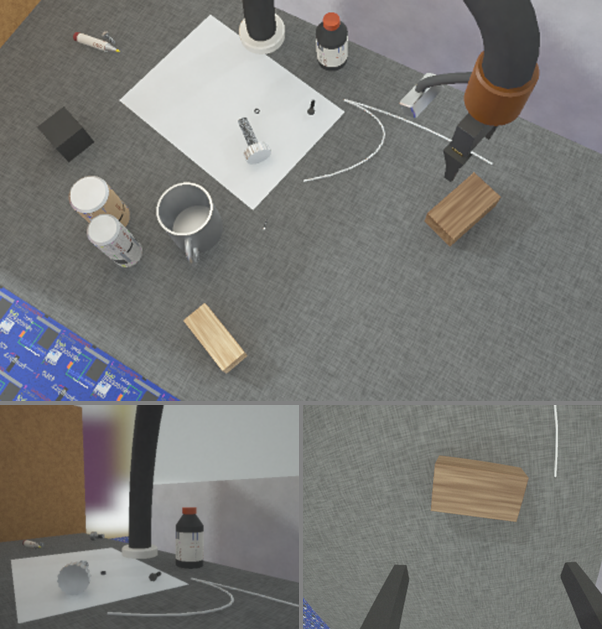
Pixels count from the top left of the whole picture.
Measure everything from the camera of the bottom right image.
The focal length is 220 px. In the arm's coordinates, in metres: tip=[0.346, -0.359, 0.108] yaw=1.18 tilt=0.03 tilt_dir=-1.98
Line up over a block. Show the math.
Block: pixel (478, 488)
Going straight down, the gripper lands at: (477, 474)
Error right in the image ≈ 0.002 m
Error up in the image ≈ -0.016 m
Image right, in the arm's axes = (cos(yaw), sin(yaw)) = (cos(1.18), sin(1.18)) = (0.381, 0.925)
Image up, in the arm's axes = (-sin(yaw), cos(yaw)) = (-0.925, 0.381)
Move = error right × image right + error up × image up = 0.002 × (0.381, 0.925) + (-0.016) × (-0.925, 0.381) = (0.016, -0.004) m
Target = tip + move = (0.346, -0.359) + (0.016, -0.004) = (0.362, -0.363) m
Length of the move = √(0.016² + (-0.004)²) = 0.016 m
Lined up already (within 0.02 m)? 0.016 < 0.02, so yes
